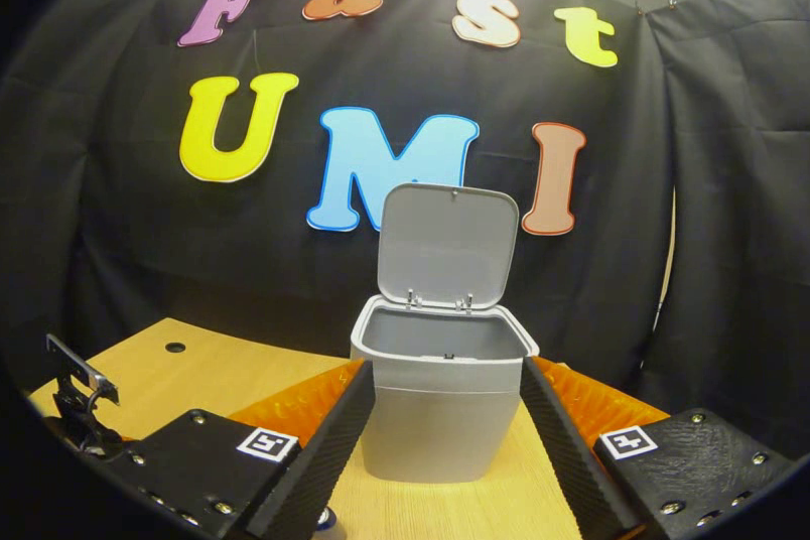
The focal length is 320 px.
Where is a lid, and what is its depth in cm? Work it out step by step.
Pixel: (446, 245)
Edge pixels: (380, 238), (512, 254)
Span in the image = sqrt((512 - 380)**2 + (254 - 238)**2) = 133 px
Physical span ~ 18.4 cm
Distance from the camera = focal length * physical span / span in the image = 320 * 18.4 / 133 = 44.3 cm
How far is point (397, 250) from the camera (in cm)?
43.1
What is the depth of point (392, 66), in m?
0.636
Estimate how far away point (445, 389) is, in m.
0.258
